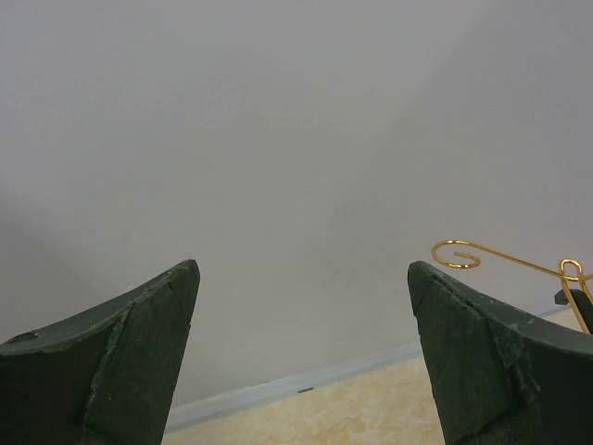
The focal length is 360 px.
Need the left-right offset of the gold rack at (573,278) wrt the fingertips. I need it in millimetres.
256mm to the right to line up with the gold rack at (573,278).
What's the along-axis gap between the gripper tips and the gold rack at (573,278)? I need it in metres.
The gold rack at (573,278) is 0.100m ahead.
